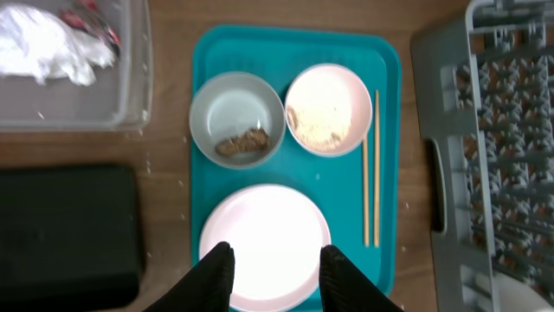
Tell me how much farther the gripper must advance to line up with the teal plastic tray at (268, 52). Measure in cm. I'd say 35.9 centimetres.
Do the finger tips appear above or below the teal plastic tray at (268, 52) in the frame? The finger tips appear below the teal plastic tray at (268, 52) in the frame.
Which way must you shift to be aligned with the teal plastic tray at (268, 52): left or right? Left, that's it.
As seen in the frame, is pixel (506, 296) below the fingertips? Yes.
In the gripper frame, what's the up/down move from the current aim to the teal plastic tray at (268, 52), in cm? Offset is 2.9 centimetres up.
